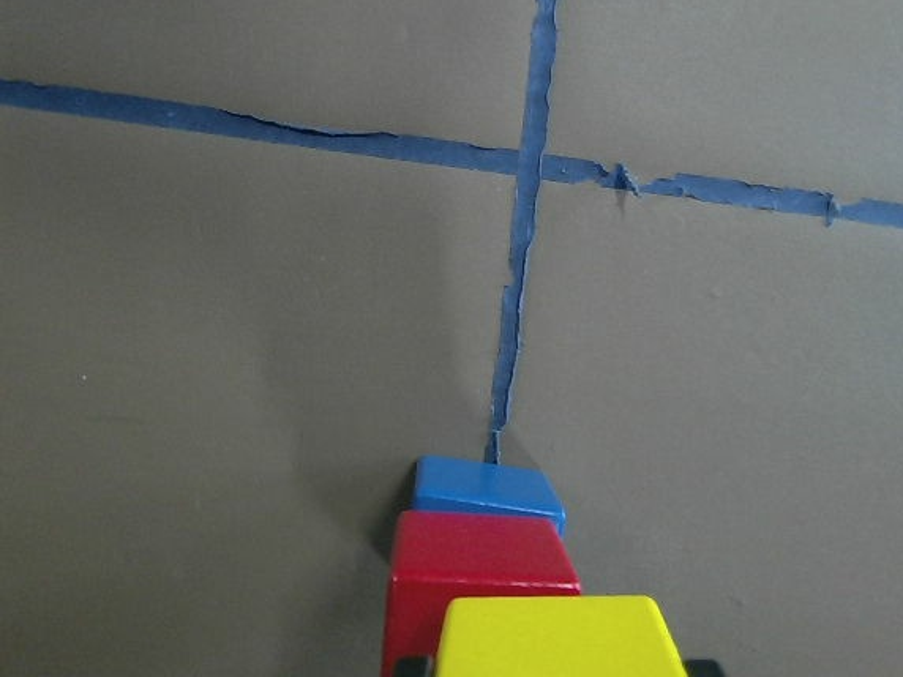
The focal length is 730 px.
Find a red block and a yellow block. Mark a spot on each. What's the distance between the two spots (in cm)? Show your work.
Red block: pixel (450, 557), depth: about 20.3 cm
Yellow block: pixel (588, 636), depth: about 15.1 cm
Offset across the image: about 3.2 cm
Depth offset = 20.3 - 15.1 = 5.2 cm
Straight-line distance = sqrt(offset across the image^2 + depth offset^2) = sqrt(3.2^2 + 5.2^2) = 6.1 cm
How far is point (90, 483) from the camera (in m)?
0.272
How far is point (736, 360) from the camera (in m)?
0.299
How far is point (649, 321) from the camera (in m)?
0.294
